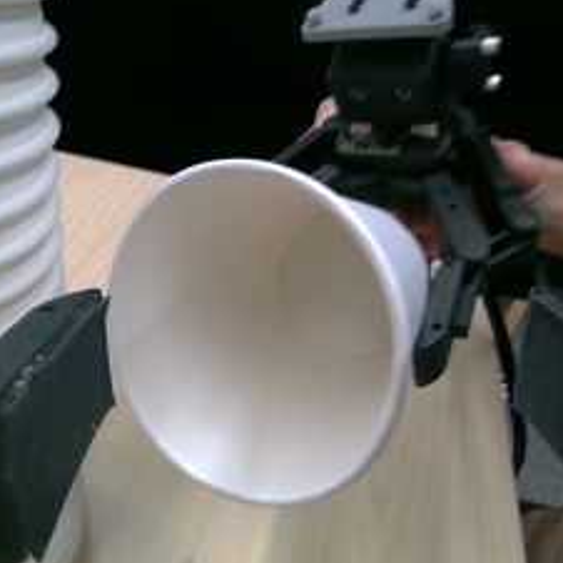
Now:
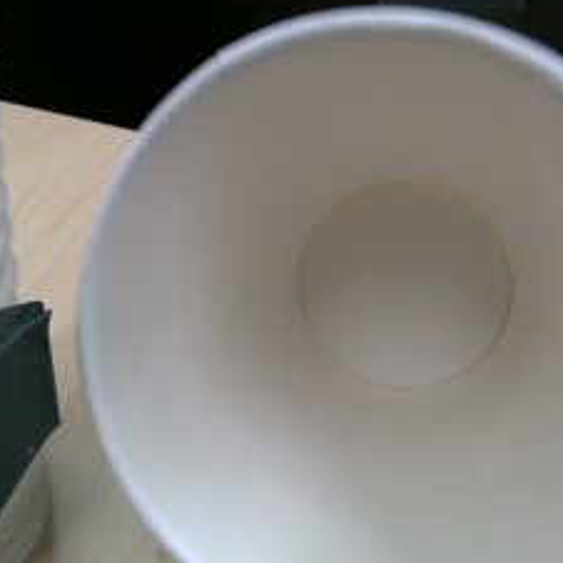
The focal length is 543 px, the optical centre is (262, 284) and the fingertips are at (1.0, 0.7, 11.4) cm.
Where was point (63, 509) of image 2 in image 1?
[97, 527]
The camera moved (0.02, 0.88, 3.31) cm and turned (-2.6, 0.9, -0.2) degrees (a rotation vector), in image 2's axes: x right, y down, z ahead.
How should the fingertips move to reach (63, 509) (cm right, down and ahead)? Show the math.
Match in image 1: (97, 527)
Lens distortion: small
With the camera's turn undone = (97, 527) rotated by (2.6, -0.9, 0.2) degrees = (90, 499)
Parallax in x = 90 - 63 = 27 px
Pixels from centre = 90 - 262 = -172 px
Depth = (focal length × move right - pixels from centre × move ahead) / parallax = (543 × 0.02 - (-172) × 3.31) / 27 = (10.86 - (-569.32)) / 27 = 580.18 / 27 = 21.5 cm
Right of the camera = (x - centre x) × depth / focal length = (63 - 262) × 21.5 / 543 = -7.9 cm
Down from the camera = (y - centre y) × depth / focal length = (509 - 284) × 21.5 / 543 = 8.9 cm
Offset = (right, down, depth) - fingertips = (-7.9, 8.9, 21.5) - (1.0, 0.7, 11.4) = (-8.9, 8.2, 10.1) cm
Would closing now pinch that exact spot? no
